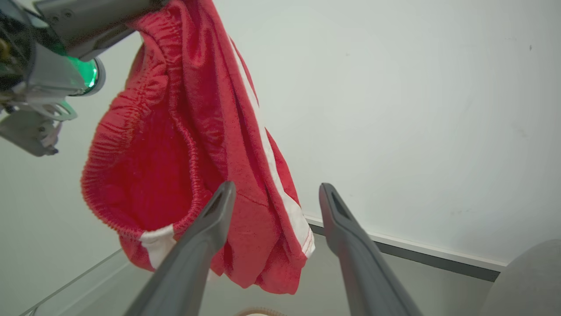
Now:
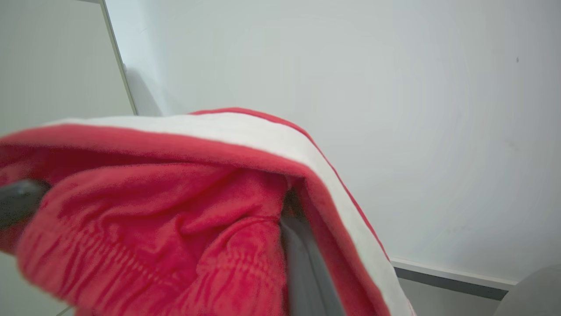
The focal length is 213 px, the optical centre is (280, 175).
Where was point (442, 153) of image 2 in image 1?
[450, 137]
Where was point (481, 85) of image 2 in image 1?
[490, 70]
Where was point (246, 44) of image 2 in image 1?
[262, 25]
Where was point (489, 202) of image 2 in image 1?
[492, 185]
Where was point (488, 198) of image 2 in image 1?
[491, 182]
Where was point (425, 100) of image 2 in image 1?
[436, 83]
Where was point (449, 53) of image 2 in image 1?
[462, 38]
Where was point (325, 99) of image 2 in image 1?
[338, 81]
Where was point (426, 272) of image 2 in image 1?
[426, 253]
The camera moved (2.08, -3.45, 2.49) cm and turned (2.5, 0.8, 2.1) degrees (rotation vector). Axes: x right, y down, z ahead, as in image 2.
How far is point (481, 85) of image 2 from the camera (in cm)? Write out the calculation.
Match in image 1: (490, 70)
Lens distortion: too large to triangulate
Estimated depth ≈ 40.0 cm
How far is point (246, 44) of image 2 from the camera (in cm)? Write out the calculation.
Match in image 1: (262, 25)
Lens distortion: small
With the camera's turn undone = (262, 25) rotated by (-2.5, -0.8, -2.1) degrees = (254, 39)
Parallax in x = 254 - 246 = 8 px, too small to triangulate
Estimated depth ≈ 60.2 cm
